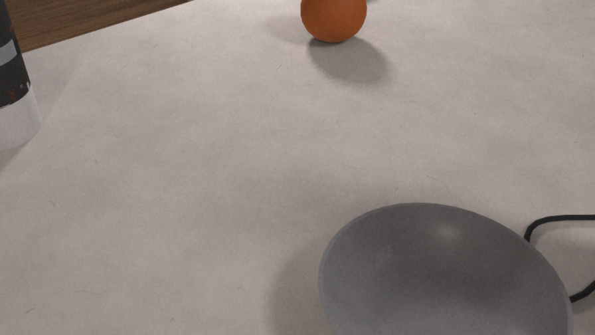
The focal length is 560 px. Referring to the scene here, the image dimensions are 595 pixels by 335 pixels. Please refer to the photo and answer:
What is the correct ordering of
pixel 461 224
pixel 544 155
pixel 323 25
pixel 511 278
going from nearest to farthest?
1. pixel 511 278
2. pixel 461 224
3. pixel 544 155
4. pixel 323 25

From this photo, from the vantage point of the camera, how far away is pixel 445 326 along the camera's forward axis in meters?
0.35

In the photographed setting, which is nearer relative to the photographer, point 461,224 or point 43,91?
point 461,224

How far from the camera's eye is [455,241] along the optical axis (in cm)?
39.0

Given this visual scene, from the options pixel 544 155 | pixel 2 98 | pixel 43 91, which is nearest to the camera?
pixel 2 98

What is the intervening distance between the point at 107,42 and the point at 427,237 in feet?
1.50

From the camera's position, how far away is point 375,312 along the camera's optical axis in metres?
0.36

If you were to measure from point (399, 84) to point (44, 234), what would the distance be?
1.230ft

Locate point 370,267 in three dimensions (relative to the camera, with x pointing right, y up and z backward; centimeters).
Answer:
(5.0, -6.8, -37.8)

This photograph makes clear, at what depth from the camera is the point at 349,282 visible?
363mm

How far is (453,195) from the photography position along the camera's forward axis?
45.4 cm

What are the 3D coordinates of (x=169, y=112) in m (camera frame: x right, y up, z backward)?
(-0.125, 0.053, -0.544)

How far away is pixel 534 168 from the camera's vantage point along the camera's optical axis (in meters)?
0.48

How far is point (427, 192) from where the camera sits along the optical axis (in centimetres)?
45.6

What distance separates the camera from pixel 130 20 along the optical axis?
27.99 inches

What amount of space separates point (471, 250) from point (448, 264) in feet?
0.06

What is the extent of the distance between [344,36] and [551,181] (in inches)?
11.37

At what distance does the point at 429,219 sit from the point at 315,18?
0.32 m

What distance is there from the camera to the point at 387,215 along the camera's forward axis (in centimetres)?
39.1

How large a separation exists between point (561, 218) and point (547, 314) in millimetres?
119

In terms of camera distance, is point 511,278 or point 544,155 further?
point 544,155

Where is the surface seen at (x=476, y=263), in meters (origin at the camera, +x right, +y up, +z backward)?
(0.122, -0.066, -0.381)
